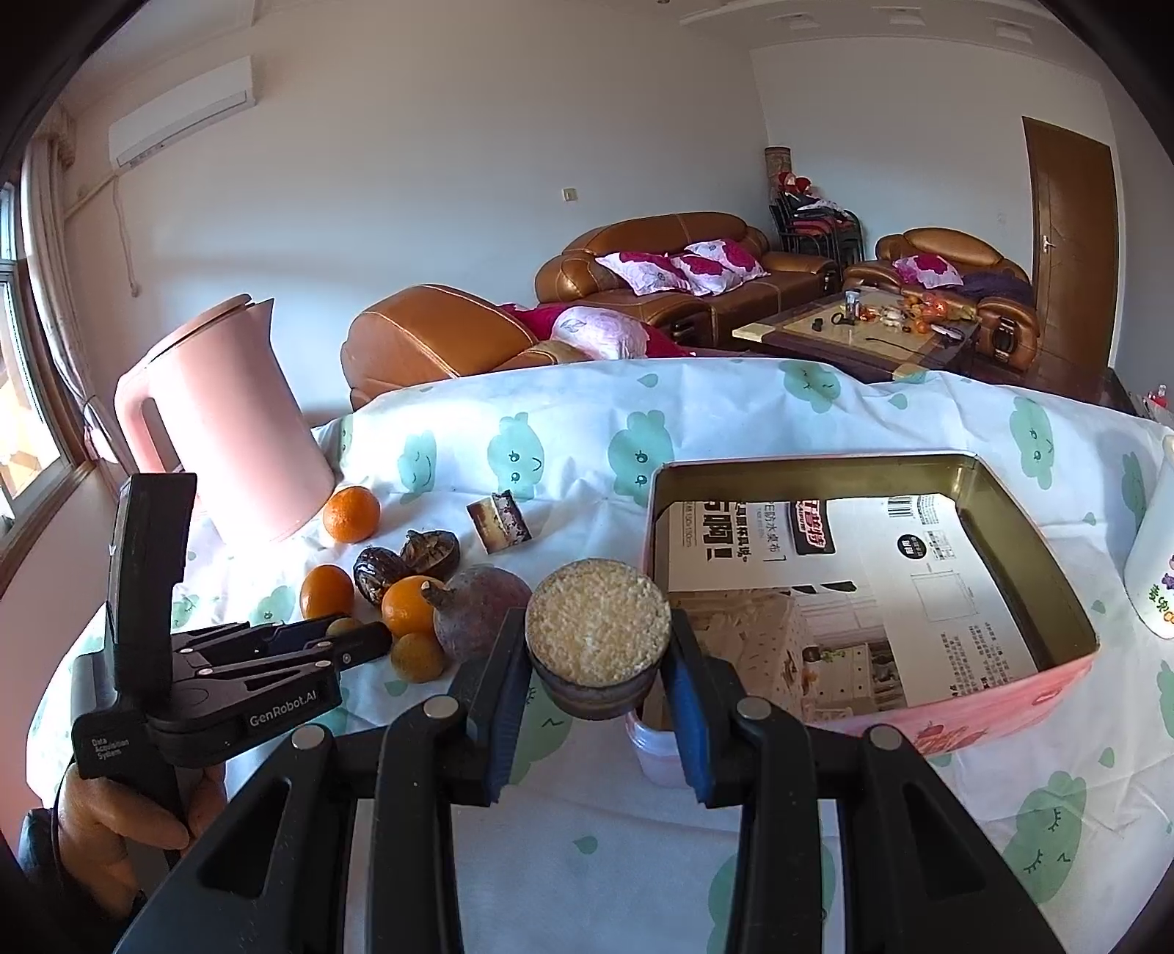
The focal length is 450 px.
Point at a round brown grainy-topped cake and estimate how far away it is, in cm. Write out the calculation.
Position in the image: (596, 617)
Edges: (526, 618), (669, 628)
Size in the image = √((669 - 526)² + (628 - 618)²) = 143 px
Actual size ≈ 3.3 cm
Depth = focal length · actual size / size in the image = 450 · 3.3 / 143 = 10.4 cm
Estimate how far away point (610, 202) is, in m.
2.511
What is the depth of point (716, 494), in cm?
24.3
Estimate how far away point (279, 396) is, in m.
0.322
